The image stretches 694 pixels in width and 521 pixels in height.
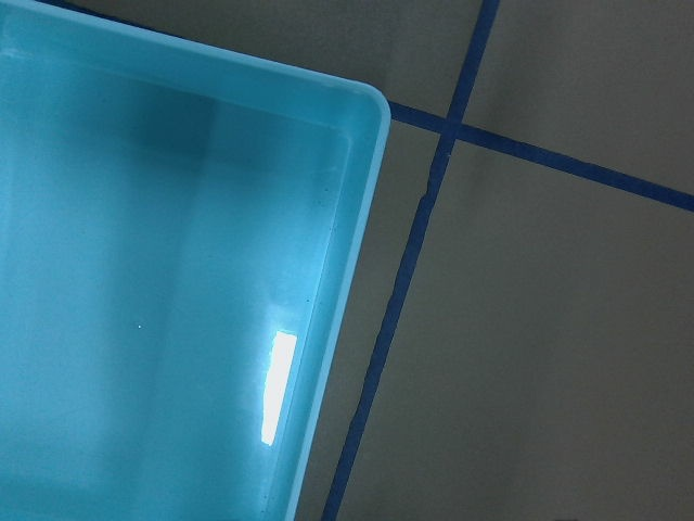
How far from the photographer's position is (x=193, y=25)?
12.14 inches

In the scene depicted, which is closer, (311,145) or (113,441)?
(311,145)

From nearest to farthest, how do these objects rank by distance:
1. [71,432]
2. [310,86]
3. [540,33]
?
[310,86] < [540,33] < [71,432]

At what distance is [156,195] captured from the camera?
320 mm

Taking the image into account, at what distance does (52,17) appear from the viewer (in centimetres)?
23.0

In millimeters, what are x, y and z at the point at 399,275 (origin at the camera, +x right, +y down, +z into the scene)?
(34, 11, 337)

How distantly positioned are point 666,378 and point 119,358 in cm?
37.9

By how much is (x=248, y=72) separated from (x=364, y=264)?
0.146m

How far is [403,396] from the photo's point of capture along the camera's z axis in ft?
1.145

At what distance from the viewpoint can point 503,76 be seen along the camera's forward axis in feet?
1.050

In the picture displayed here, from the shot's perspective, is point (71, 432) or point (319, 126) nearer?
point (319, 126)

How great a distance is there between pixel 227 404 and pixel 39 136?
20.9 cm

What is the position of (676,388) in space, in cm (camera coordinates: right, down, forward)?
(23.4, 9.2, 35.6)

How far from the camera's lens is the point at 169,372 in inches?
13.26

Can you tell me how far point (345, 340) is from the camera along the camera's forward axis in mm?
342

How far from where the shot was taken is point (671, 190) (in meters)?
0.335

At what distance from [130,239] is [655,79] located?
355mm

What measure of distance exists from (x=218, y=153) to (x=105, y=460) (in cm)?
22.4

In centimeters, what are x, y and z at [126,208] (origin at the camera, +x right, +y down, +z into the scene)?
(-14.2, -3.2, 32.0)

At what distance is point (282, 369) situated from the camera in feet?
1.115

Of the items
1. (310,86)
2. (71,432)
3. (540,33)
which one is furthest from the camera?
(71,432)

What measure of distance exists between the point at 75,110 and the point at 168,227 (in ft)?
0.295
